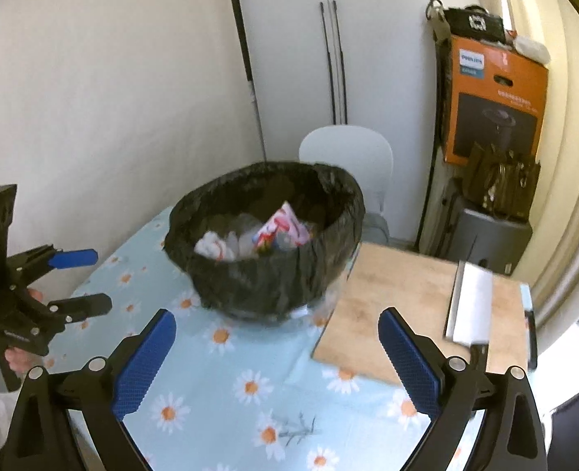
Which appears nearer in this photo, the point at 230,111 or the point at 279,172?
the point at 279,172

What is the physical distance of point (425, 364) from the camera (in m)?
0.070

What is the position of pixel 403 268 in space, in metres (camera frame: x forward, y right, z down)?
(0.421, 0.206, 0.058)

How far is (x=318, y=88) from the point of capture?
1160mm

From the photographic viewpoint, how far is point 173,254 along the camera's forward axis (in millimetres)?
340

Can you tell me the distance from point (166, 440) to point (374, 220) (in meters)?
1.007

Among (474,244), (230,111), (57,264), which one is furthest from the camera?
(230,111)

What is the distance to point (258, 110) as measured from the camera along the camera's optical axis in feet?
4.525

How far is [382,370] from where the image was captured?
28.9 cm

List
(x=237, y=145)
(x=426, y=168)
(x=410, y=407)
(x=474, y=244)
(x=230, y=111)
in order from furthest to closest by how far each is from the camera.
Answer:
(x=426, y=168)
(x=237, y=145)
(x=230, y=111)
(x=474, y=244)
(x=410, y=407)

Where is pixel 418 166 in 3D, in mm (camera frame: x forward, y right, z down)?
(1189, 689, -367)

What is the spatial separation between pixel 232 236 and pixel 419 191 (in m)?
1.228

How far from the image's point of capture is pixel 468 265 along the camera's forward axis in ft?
1.297

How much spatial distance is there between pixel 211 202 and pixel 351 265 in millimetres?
270

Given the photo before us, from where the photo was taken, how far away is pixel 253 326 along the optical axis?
1.262ft

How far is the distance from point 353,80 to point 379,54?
0.200 metres

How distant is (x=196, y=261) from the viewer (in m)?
0.255

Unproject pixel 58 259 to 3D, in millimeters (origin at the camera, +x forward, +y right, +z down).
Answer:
(184, -245, 24)

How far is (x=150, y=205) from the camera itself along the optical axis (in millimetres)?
713

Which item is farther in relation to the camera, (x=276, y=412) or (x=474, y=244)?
(x=474, y=244)

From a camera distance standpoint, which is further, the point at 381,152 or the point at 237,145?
the point at 237,145

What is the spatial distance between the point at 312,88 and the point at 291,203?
40.30 inches

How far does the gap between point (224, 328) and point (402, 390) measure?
0.955 ft
